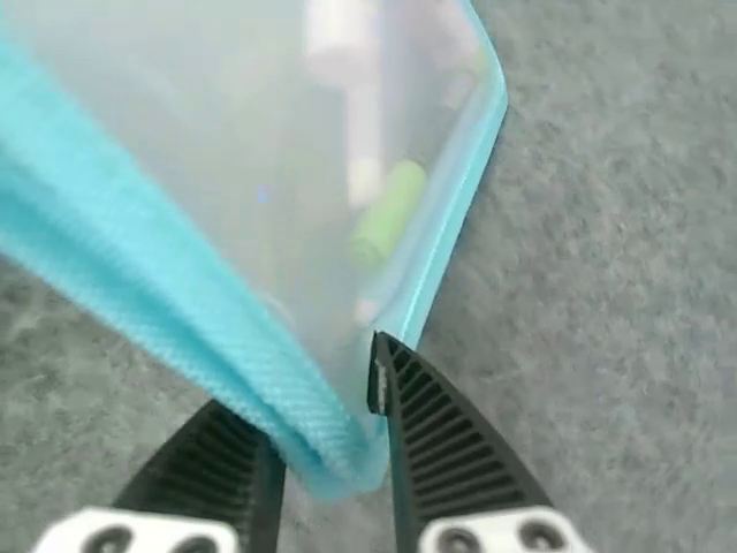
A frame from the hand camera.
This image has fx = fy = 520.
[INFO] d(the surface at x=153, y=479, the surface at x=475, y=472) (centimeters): 5.1
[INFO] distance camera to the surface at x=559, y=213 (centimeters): 24.5
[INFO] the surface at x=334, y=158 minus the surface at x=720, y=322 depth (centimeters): -6.4
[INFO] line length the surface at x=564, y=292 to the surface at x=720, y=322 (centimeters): 9.7
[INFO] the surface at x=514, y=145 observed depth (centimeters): 24.1
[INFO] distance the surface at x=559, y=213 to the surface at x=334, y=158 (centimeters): 11.1
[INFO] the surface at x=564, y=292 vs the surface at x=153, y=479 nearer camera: surface at x=153, y=479
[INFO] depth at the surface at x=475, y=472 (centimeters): 8.6
